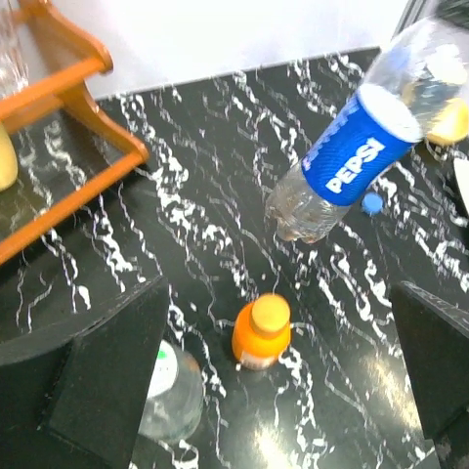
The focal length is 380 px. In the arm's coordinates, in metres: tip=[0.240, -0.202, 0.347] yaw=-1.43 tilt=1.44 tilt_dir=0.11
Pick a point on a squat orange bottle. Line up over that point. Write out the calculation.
Squat orange bottle: pixel (261, 337)
Going straight down, the gripper lands at: (227, 413)
Gap right in the picture ≈ 0.023 m
Gap up in the picture ≈ 0.059 m
Picture right, in the arm's axes = (cos(yaw), sin(yaw)) = (cos(-1.43), sin(-1.43)) = (0.140, -0.990)
Picture up, in the arm's axes = (-sin(yaw), cos(yaw)) = (0.990, 0.140)
Move = gap right * picture right + gap up * picture up = 0.023 * (0.140, -0.990) + 0.059 * (0.990, 0.140) = (0.062, -0.015) m
New position = tip + move = (0.240, -0.202) + (0.062, -0.015) = (0.302, -0.217) m
Length of the move = sqrt(0.062^2 + (-0.015)^2) = 0.064 m
Lined up before the move (within 0.02 m)? 0.064 >= 0.02, so no
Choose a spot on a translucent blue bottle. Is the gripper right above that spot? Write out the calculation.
Translucent blue bottle: pixel (417, 73)
Going straight down, the gripper lands at: (227, 413)
Gap right in the picture ≈ 0.078 m
Gap up in the picture ≈ 0.142 m
Picture right, in the arm's axes = (cos(yaw), sin(yaw)) = (cos(-1.43), sin(-1.43)) = (0.140, -0.990)
Picture up, in the arm's axes = (-sin(yaw), cos(yaw)) = (0.990, 0.140)
Move = gap right * picture right + gap up * picture up = 0.078 * (0.140, -0.990) + 0.142 * (0.990, 0.140) = (0.151, -0.057) m
New position = tip + move = (0.240, -0.202) + (0.151, -0.057) = (0.391, -0.259) m
Length of the move = sqrt(0.151^2 + (-0.057)^2) = 0.161 m
Lined up (within 0.02 m)? 0.161 >= 0.02, so no
